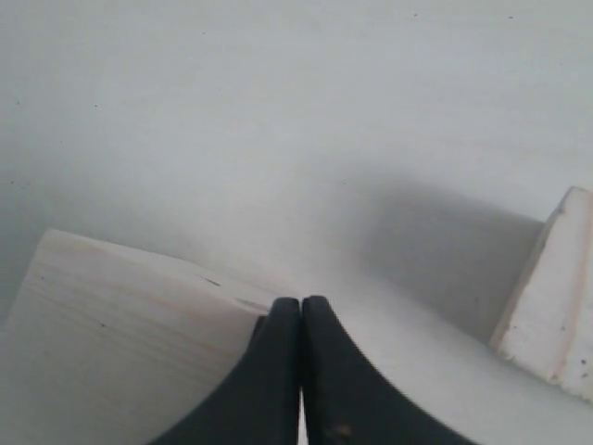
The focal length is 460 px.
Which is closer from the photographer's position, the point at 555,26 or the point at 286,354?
the point at 286,354

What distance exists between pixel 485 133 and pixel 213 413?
157mm

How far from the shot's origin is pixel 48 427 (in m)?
0.127

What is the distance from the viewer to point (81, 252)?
0.450ft

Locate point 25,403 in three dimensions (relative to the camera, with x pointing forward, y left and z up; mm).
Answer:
(131, 77, -57)

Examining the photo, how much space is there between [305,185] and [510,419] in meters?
0.118

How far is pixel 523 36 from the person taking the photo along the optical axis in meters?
0.188

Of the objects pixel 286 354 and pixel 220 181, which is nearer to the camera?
pixel 286 354

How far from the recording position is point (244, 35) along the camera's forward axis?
239 mm

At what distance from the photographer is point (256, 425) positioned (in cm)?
6.4

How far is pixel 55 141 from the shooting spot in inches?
10.61

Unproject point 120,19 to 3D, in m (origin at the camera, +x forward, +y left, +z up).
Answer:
(0.274, 0.104, 0.111)

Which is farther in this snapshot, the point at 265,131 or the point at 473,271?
the point at 265,131

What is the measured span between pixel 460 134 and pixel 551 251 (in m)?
0.078

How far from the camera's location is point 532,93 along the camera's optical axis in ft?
0.595

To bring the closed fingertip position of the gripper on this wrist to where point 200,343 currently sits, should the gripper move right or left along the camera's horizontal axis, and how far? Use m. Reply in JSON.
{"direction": "left", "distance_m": 0.026}

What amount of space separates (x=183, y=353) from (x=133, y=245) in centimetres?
12.8

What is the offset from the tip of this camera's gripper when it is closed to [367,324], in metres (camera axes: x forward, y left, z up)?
(0.062, -0.027, -0.014)

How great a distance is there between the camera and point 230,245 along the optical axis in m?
0.213

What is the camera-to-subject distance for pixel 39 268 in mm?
141

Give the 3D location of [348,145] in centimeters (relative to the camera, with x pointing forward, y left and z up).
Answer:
(20.3, -2.4, 2.7)

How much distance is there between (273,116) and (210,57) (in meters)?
0.054

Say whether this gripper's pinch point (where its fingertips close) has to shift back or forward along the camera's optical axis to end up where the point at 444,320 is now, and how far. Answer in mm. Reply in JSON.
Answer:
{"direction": "forward", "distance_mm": 53}

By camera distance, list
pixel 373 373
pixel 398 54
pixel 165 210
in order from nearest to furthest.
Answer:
pixel 373 373 → pixel 398 54 → pixel 165 210

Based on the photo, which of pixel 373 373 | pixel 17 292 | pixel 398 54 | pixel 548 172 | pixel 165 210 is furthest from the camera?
pixel 17 292

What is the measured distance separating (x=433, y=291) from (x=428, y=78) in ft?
0.297

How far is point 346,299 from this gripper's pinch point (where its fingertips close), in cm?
7.0
